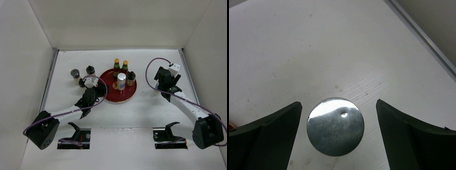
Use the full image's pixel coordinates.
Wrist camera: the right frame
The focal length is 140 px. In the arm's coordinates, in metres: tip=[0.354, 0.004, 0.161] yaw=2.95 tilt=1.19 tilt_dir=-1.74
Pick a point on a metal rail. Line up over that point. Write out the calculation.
Metal rail: pixel (427, 39)
Going straight down, the gripper lands at: (344, 117)
Offset right in the picture ≈ 0.204 m
Offset up in the picture ≈ 0.183 m
Picture right, in the arm's axes = (cos(yaw), sin(yaw)) = (cos(2.95), sin(2.95)) = (-0.982, 0.190)
Picture up, in the arm's axes = (-sin(yaw), cos(yaw)) = (-0.190, -0.982)
Move = offset right × picture right + offset up × picture up = 0.204 × (-0.982, 0.190) + 0.183 × (-0.190, -0.982) = (-0.235, -0.141) m
Goal = tip + move = (0.354, 0.004) + (-0.235, -0.141) = (0.119, -0.137) m
Length of the move = √((-0.235)² + (-0.141)²) = 0.274 m
Lined up already (within 0.02 m)? 0.274 ≥ 0.02, so no
